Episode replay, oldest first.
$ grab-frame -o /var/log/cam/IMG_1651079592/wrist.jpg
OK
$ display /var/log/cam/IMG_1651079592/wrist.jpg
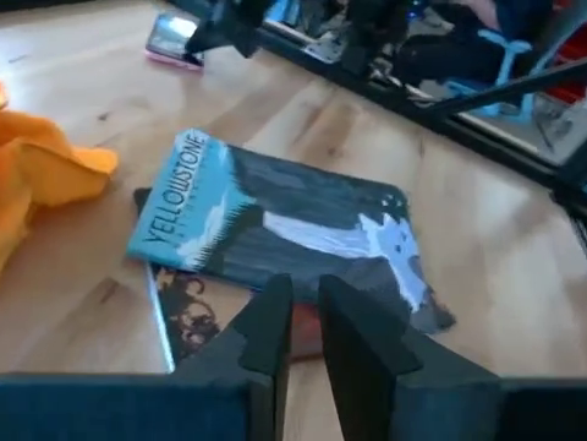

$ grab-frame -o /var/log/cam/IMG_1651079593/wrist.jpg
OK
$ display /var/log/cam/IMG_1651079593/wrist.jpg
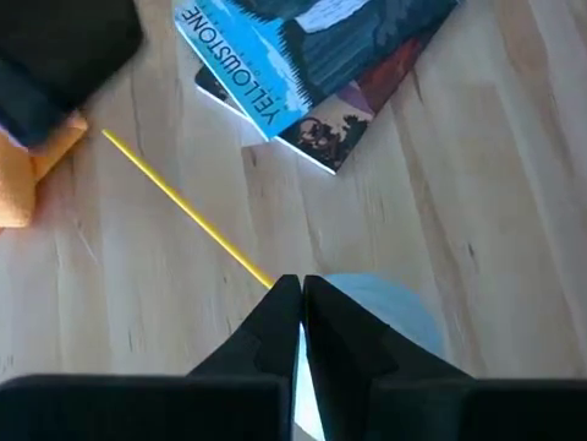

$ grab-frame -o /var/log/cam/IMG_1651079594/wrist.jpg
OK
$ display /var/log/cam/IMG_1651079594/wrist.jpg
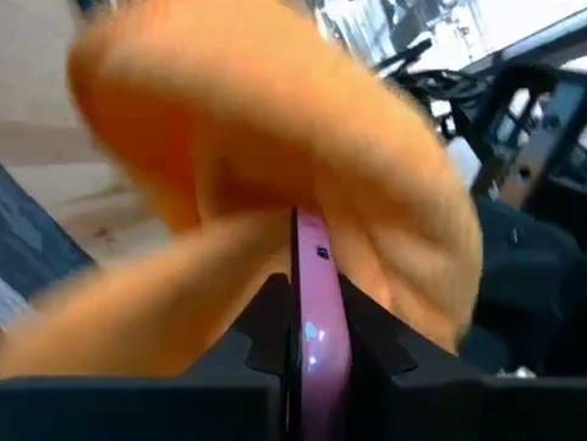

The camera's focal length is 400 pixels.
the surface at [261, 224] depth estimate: 4.8 inches.
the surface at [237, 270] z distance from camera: 4.7 inches.
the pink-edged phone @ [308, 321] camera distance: 2.9 inches.
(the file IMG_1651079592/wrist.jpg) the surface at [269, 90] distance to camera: 21.3 inches.
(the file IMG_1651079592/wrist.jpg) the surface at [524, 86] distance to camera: 22.0 inches.
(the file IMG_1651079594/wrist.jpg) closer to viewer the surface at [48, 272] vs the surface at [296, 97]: The surface at [296, 97].
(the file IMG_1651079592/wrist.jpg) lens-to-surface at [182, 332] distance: 8.6 inches.
